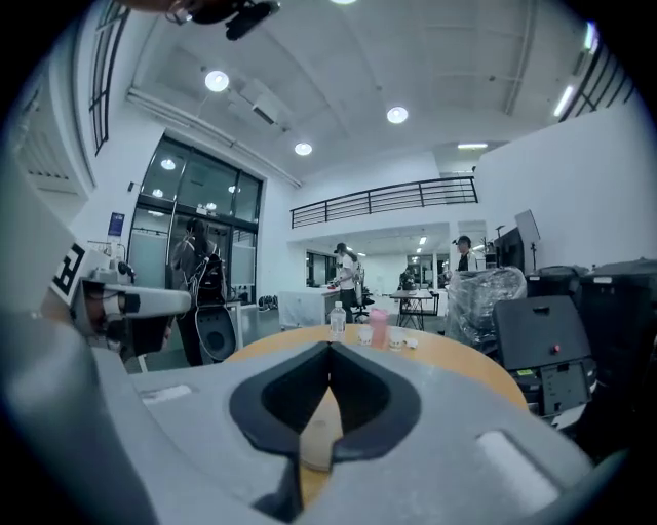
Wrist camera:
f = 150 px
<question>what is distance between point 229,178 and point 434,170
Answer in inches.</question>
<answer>250.4in.</answer>
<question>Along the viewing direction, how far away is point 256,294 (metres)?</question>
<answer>4.611m.</answer>
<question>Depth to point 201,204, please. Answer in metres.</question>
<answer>3.338m.</answer>
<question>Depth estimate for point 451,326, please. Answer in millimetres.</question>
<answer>1160mm.</answer>
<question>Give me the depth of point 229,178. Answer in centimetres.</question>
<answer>401.0cm.</answer>
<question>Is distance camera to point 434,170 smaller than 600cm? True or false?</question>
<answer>True.</answer>
